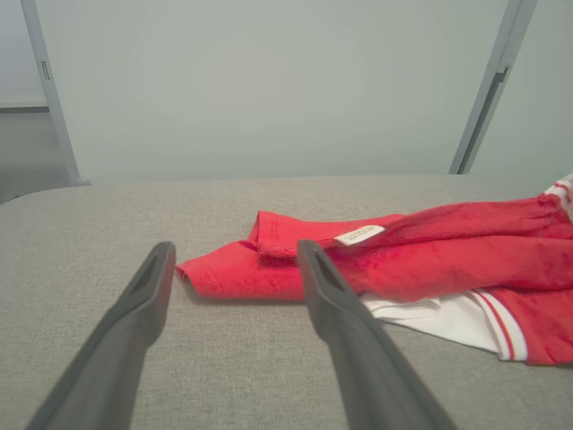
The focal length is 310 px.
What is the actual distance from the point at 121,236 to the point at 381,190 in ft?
1.102

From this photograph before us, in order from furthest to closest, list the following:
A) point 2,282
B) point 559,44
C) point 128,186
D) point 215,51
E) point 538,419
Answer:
point 559,44, point 215,51, point 128,186, point 2,282, point 538,419

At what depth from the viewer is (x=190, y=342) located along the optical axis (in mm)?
204

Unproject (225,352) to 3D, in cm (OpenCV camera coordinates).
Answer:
(-4.1, 9.4, 20.2)

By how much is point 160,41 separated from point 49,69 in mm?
247

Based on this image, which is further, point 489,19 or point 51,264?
point 489,19

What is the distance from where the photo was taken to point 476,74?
0.785 metres

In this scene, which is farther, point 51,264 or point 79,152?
point 79,152

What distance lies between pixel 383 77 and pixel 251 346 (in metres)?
0.711

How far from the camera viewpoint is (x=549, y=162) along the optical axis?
0.955 m

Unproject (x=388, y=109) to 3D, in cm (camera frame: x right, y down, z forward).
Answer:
(23.9, -25.0, 78.5)

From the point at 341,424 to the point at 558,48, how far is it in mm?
994

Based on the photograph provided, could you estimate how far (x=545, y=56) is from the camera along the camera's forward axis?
0.794 m

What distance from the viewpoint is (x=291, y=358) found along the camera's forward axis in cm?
20.5

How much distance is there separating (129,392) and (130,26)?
72.5 centimetres

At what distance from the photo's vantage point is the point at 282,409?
179 mm

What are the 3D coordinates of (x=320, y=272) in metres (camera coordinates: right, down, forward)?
(0.010, 0.017, 0.092)

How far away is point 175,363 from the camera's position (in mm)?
191

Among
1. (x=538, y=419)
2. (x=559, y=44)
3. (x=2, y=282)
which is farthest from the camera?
(x=559, y=44)

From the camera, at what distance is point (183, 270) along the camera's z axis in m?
0.236

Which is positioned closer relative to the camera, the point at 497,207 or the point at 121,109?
the point at 497,207

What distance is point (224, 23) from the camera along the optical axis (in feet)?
2.044

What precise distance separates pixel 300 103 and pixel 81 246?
0.584m
